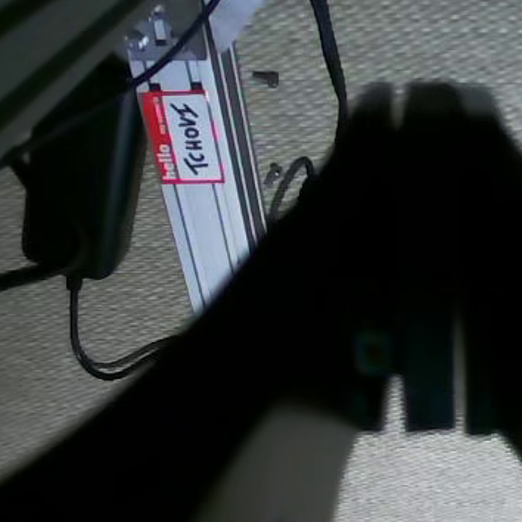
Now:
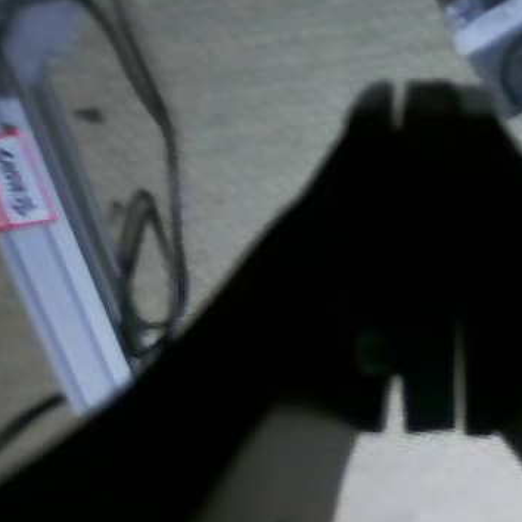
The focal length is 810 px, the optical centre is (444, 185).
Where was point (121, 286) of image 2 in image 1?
hidden
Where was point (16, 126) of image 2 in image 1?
[204, 85]
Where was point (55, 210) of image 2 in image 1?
[225, 171]
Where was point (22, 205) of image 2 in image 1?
[195, 163]
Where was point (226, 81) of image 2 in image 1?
[411, 66]
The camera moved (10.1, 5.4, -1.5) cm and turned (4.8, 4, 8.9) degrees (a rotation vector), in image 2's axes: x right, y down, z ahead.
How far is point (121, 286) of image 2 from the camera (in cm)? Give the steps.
In image 1: hidden, so can't triangulate
Depth by eye ≈ 75.0 cm
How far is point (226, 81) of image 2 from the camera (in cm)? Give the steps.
In image 1: (411, 66)
Lens distortion: small
Corrected for the turn = (411, 66) rotated by (-4.8, -4, -8.9) degrees = (342, 145)
Disparity in x = 342 - 226 = 116 px
Pixels from centre = 342 - 444 = -102 px
Depth = (focal length × move right - pixels from centre × move ahead) / disparity = (810 × 10.1 - (-102) × (-1.5)) / 116 = (8181 - 153) / 116 = 8028 / 116 = 69.2 cm
